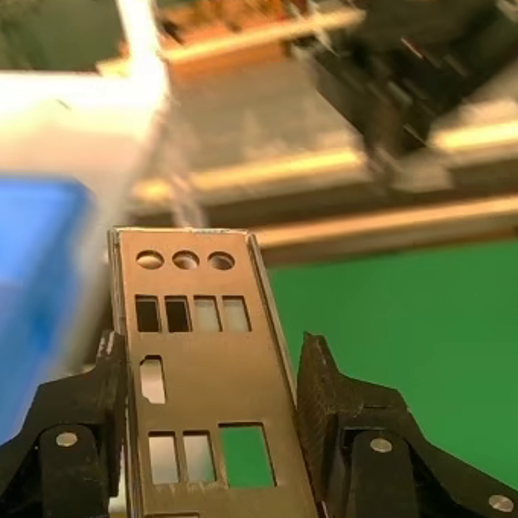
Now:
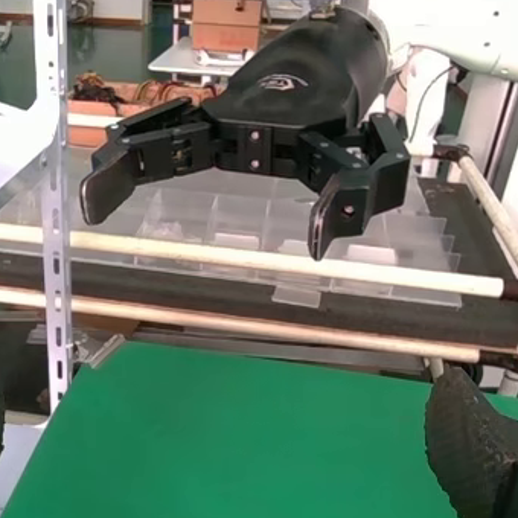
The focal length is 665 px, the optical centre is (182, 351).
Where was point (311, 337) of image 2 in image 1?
[445, 216]
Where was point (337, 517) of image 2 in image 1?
out of view
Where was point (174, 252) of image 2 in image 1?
[286, 169]
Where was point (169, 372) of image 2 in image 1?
[317, 289]
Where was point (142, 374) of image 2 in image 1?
[291, 298]
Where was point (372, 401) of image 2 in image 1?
out of view
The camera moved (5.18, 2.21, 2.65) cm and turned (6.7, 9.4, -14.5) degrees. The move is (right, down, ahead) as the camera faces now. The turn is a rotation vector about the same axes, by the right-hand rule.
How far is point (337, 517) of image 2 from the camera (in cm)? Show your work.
Same point in image 1: out of view, so can't triangulate
Estimated depth ≈ 66.9 cm
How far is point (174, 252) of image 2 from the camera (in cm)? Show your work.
Same point in image 1: (286, 169)
Lens distortion: small
Without the rotation = (286, 169) rotated by (-6.7, -9.4, 14.5) degrees = (207, 269)
Disparity in x = 207 − 174 = 33 px
Pixels from centre = 207 − 182 = 25 px
Depth = (focal length × move right − pixels from centre × move ahead) ÷ disparity = (665 × 5.18 − 25 × 2.65) ÷ 33 = (3444.7 − 66.25) ÷ 33 = 3378.45 ÷ 33 = 102.4 cm
